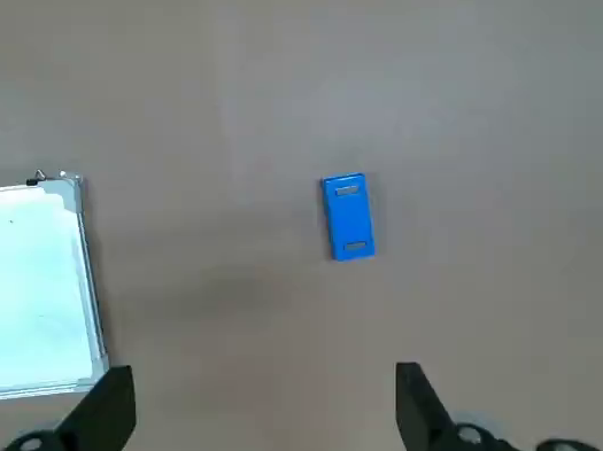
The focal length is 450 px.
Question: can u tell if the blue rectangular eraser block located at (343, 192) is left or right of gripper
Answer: right

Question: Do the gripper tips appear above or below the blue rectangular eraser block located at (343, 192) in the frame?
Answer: below

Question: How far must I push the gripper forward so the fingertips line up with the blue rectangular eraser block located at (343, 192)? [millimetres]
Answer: 415

